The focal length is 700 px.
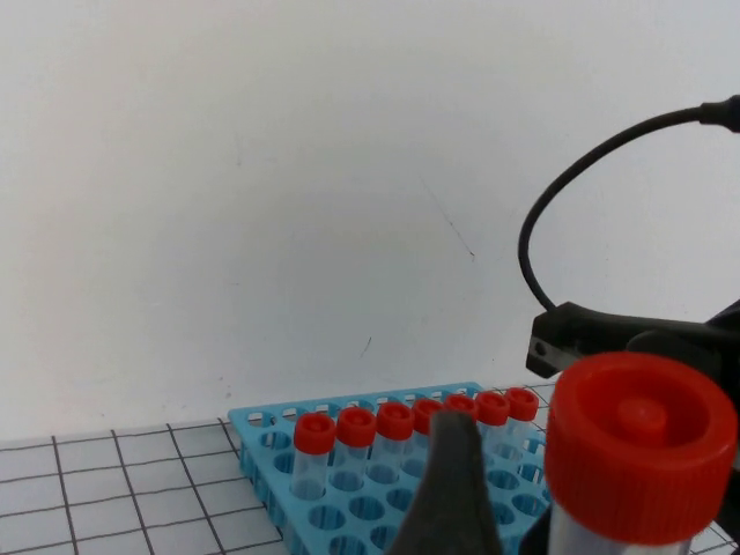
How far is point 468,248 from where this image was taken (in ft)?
2.55

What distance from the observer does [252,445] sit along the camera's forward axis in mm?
615

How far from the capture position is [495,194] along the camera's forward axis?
76.2cm

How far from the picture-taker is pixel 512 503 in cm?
58.1

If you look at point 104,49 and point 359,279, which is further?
point 359,279

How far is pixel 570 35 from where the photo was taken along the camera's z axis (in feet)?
2.37

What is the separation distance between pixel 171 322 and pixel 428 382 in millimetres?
317

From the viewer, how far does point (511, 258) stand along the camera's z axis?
0.81 m

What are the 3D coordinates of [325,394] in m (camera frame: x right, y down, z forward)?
(-0.052, 0.122, 0.778)

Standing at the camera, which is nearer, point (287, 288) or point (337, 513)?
point (337, 513)

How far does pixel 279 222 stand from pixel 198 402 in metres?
0.20

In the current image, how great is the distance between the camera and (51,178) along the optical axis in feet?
1.87

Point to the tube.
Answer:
[638,444]

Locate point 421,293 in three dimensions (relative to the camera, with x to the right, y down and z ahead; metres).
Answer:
(0.054, 0.009, 0.775)

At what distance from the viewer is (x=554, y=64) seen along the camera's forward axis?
728mm

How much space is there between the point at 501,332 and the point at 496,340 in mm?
12

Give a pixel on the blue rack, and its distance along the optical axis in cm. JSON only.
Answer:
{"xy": [346, 509], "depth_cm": 54.6}

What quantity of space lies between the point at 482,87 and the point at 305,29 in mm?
194

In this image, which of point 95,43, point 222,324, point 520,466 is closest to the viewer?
point 95,43
